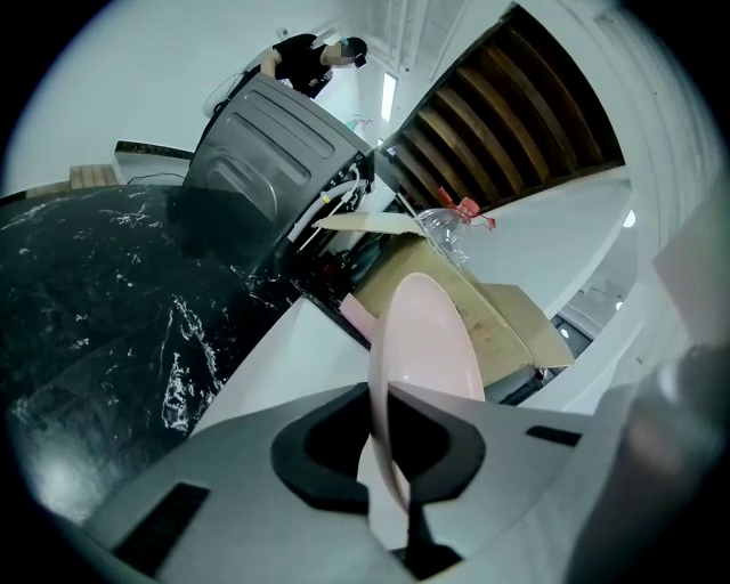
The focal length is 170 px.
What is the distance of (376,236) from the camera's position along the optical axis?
1502 mm

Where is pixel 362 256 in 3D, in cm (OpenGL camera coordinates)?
(-4.8, 32.8, -141.7)

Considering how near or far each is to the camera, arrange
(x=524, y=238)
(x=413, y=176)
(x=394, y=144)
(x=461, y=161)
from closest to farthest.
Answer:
1. (x=524, y=238)
2. (x=461, y=161)
3. (x=394, y=144)
4. (x=413, y=176)

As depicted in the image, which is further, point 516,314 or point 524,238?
point 524,238

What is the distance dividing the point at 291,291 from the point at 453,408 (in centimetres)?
25.2

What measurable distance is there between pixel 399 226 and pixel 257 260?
0.999ft

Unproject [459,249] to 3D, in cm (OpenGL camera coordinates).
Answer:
(28.2, 14.3, -48.9)

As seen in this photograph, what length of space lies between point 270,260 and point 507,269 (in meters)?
1.383

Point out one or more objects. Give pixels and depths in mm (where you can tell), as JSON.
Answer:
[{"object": "plate", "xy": [422, 343]}, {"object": "black counter", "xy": [91, 285]}, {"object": "dark grey bin", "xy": [258, 148], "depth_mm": 374}]

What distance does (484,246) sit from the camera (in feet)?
4.630

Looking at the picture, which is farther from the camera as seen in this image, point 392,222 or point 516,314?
point 516,314

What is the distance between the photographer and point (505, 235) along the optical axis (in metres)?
1.258

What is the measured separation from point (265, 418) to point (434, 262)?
379 mm

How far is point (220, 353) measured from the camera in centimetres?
11.7

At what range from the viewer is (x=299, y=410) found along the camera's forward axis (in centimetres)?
7.0

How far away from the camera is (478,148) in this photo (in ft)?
3.762

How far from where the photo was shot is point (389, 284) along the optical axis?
16.66 inches

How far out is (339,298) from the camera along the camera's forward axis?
36.5 centimetres
